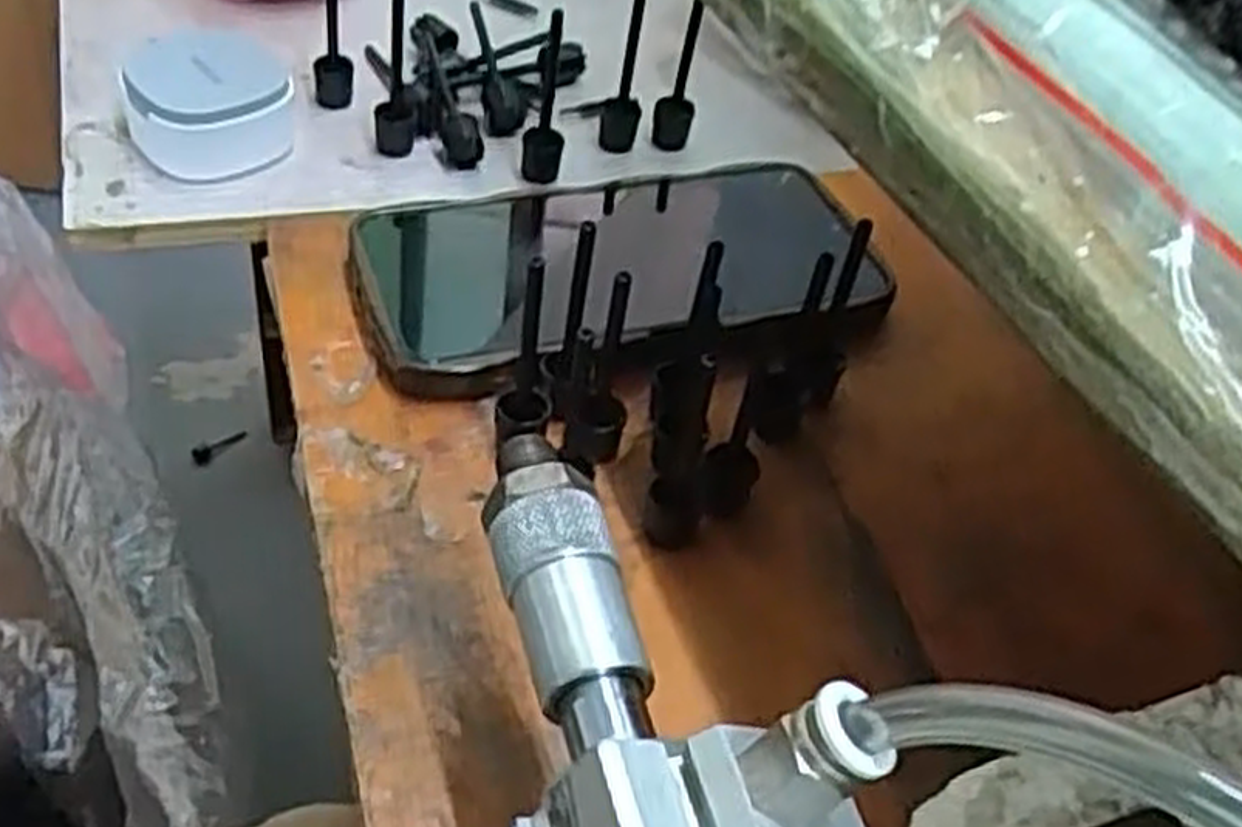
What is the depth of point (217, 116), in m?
0.426
